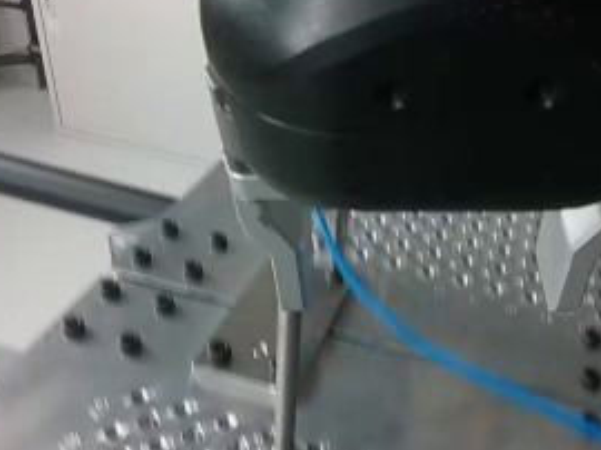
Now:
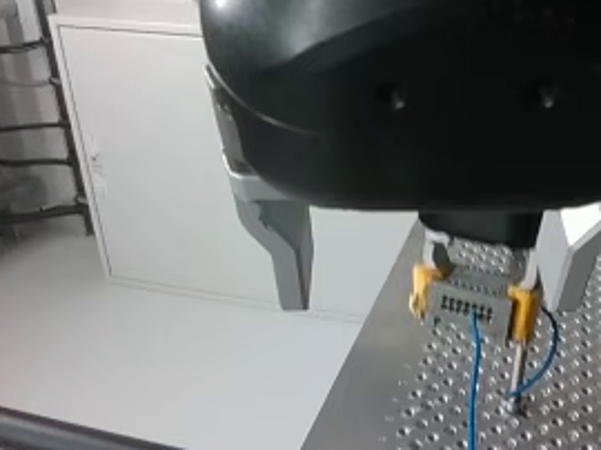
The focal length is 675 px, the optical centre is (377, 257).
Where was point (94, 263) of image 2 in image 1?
[46, 116]
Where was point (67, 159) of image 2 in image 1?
[21, 2]
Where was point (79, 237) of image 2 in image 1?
[31, 90]
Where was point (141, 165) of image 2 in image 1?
[95, 8]
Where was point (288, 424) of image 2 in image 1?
hidden
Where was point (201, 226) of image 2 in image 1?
[156, 79]
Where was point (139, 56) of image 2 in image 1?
out of view
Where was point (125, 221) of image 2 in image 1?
[78, 69]
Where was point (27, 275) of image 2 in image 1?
out of view
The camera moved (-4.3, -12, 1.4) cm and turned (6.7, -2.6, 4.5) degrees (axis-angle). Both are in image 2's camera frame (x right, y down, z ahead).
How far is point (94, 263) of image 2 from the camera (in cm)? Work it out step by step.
Match in image 1: (46, 116)
Lens distortion: small
With the camera's turn undone = (46, 116) rotated by (-6.7, 2.6, -4.5) degrees = (81, 223)
Disparity in y = 223 - 263 = -40 px
Pixels from centre = 223 - 257 = -34 px
Depth = (focal length * move down - pixels from centre * move ahead) / disparity = (675 * (-12) - (-34) * 1.4) / (-40) = (-8100 - (-47.6)) / (-40) = -8052.4 / (-40) = 201.3 cm
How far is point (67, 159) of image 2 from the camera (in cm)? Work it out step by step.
Match in image 1: (21, 2)
Lens distortion: small
With the camera's turn undone = (21, 2) rotated by (-6.7, 2.6, -4.5) degrees = (56, 119)
Disparity in y = 119 - 159 = -40 px
Pixels from centre = 119 - 257 = -138 px
Depth = (focal length * move down - pixels from centre * move ahead) / disparity = (675 * (-12) - (-138) * 1.4) / (-40) = (-8100 - (-193.2)) / (-40) = -7906.8 / (-40) = 197.7 cm
